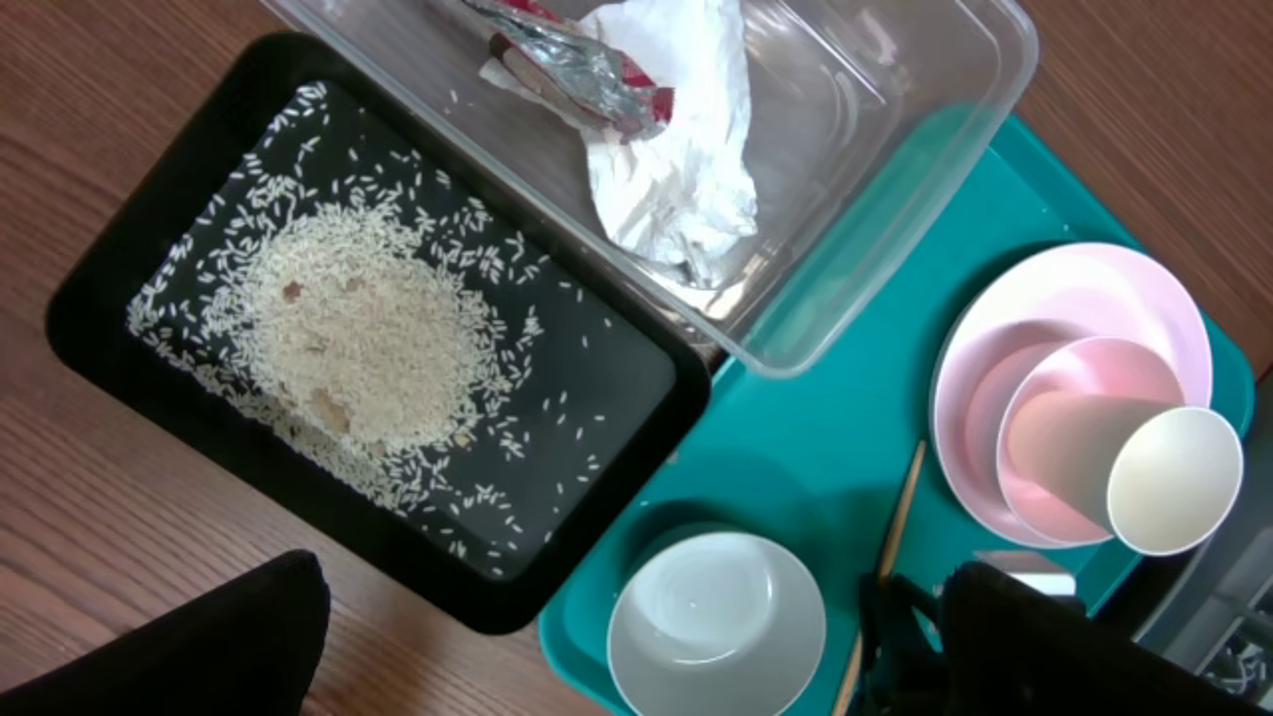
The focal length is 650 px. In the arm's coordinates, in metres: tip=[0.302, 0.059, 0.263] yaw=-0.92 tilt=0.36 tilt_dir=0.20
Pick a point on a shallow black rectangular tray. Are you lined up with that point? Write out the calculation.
Shallow black rectangular tray: pixel (289, 60)
Where the gripper would land: (558, 358)
Error right in the picture: about -0.131 m
Error up in the picture: about 0.150 m
Picture right, in the arm's axes = (cos(yaw), sin(yaw)) = (cos(-0.92), sin(-0.92)) = (0.606, -0.796)
Picture up, in the arm's axes = (-sin(yaw), cos(yaw)) = (0.796, 0.606)
Move = error right * picture right + error up * picture up = -0.131 * (0.606, -0.796) + 0.150 * (0.796, 0.606) = (0.040, 0.195) m
Target = tip + move = (0.302, 0.059) + (0.040, 0.195) = (0.342, 0.254) m
Length of the move = sqrt(0.040^2 + 0.195^2) = 0.199 m
Lined up (within 0.02 m)? 0.199 >= 0.02, so no
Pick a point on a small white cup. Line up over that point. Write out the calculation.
Small white cup: pixel (719, 619)
Where the gripper would land: (558, 358)
Error right in the picture: about 0.094 m
Error up in the picture: about -0.160 m
Picture right, in the arm's axes = (cos(yaw), sin(yaw)) = (cos(-0.92), sin(-0.92)) = (0.606, -0.796)
Picture up, in the arm's axes = (-sin(yaw), cos(yaw)) = (0.796, 0.606)
Move = error right * picture right + error up * picture up = 0.094 * (0.606, -0.796) + (-0.160) * (0.796, 0.606) = (-0.070, -0.172) m
Target = tip + move = (0.302, 0.059) + (-0.070, -0.172) = (0.232, -0.113) m
Length of the move = sqrt((-0.070)^2 + (-0.172)^2) = 0.186 m
Lined up already (within 0.02 m)? 0.186 >= 0.02, so no
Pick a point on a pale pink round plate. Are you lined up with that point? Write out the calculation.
Pale pink round plate: pixel (1089, 289)
Where the gripper would land: (558, 358)
Error right in the picture: about 0.319 m
Error up in the picture: about 0.040 m
Picture right, in the arm's axes = (cos(yaw), sin(yaw)) = (cos(-0.92), sin(-0.92)) = (0.606, -0.796)
Picture up, in the arm's axes = (-sin(yaw), cos(yaw)) = (0.796, 0.606)
Move = error right * picture right + error up * picture up = 0.319 * (0.606, -0.796) + 0.040 * (0.796, 0.606) = (0.225, -0.230) m
Target = tip + move = (0.302, 0.059) + (0.225, -0.230) = (0.527, -0.171) m
Length of the move = sqrt(0.225^2 + (-0.230)^2) = 0.322 m
Lined up (within 0.02 m)? 0.322 >= 0.02, so no
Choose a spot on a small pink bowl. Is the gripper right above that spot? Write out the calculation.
Small pink bowl: pixel (1106, 366)
Where the gripper would land: (558, 358)
Error right in the picture: about 0.307 m
Error up in the picture: about -0.003 m
Picture right, in the arm's axes = (cos(yaw), sin(yaw)) = (cos(-0.92), sin(-0.92)) = (0.606, -0.796)
Picture up, in the arm's axes = (-sin(yaw), cos(yaw)) = (0.796, 0.606)
Move = error right * picture right + error up * picture up = 0.307 * (0.606, -0.796) + (-0.003) * (0.796, 0.606) = (0.184, -0.246) m
Target = tip + move = (0.302, 0.059) + (0.184, -0.246) = (0.486, -0.187) m
Length of the move = sqrt(0.184^2 + (-0.246)^2) = 0.307 m
Lined up (within 0.02 m)? 0.307 >= 0.02, so no
